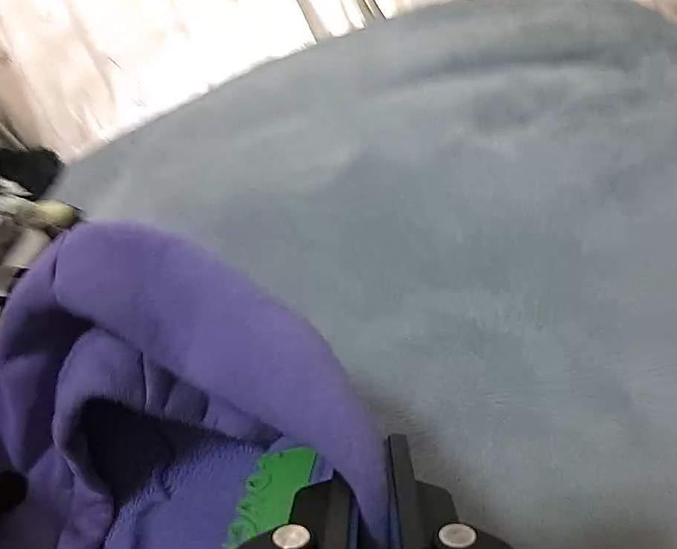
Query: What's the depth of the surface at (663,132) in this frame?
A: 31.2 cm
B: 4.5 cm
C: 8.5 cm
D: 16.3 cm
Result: A
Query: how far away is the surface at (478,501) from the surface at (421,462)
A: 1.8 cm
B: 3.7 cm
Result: B
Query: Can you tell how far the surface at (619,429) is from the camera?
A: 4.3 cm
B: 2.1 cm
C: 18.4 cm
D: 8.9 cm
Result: C
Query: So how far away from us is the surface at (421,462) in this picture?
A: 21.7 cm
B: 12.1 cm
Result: A
